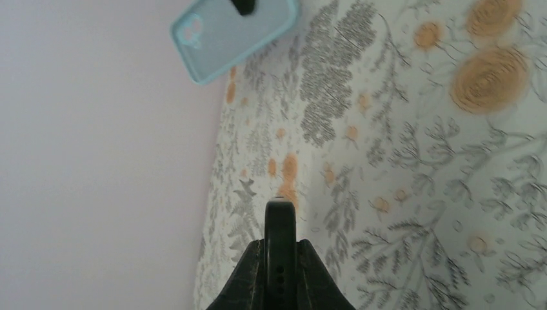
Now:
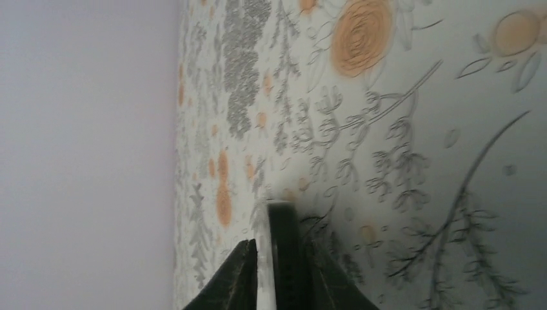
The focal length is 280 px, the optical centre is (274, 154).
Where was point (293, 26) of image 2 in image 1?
[404, 58]
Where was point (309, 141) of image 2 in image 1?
[414, 159]
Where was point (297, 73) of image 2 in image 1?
[404, 100]
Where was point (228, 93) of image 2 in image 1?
[304, 102]
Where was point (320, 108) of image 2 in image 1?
[430, 134]
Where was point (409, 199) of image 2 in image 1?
[532, 220]
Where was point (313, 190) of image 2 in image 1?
[413, 201]
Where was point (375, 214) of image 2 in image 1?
[489, 228]
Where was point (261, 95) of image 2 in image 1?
[353, 111]
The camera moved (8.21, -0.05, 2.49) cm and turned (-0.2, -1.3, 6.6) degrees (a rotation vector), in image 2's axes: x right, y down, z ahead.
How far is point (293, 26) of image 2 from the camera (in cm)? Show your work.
Match in image 1: (404, 58)
Lens distortion: small
Without the rotation = (404, 58) rotated by (0.2, 1.3, -6.6) degrees = (400, 41)
Disparity in x = 400 - 293 = 107 px
Pixels from centre = 400 - 274 = 126 px
Depth = (focal length * move right - pixels from centre * move ahead) / disparity = (280 * 8.21 - 126 * 2.49) / 107 = (2298.8 - 313.74) / 107 = 1985.06 / 107 = 18.6 cm
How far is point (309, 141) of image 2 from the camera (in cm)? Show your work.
Match in image 1: (414, 159)
Lens distortion: small
Without the rotation = (414, 159) rotated by (0.2, 1.3, -6.6) degrees = (422, 141)
Disparity in x = 422 - 309 = 113 px
Pixels from centre = 422 - 274 = 148 px
Depth = (focal length * move right - pixels from centre * move ahead) / disparity = (280 * 8.21 - 148 * 2.49) / 113 = (2298.8 - 368.52) / 113 = 1930.28 / 113 = 17.1 cm
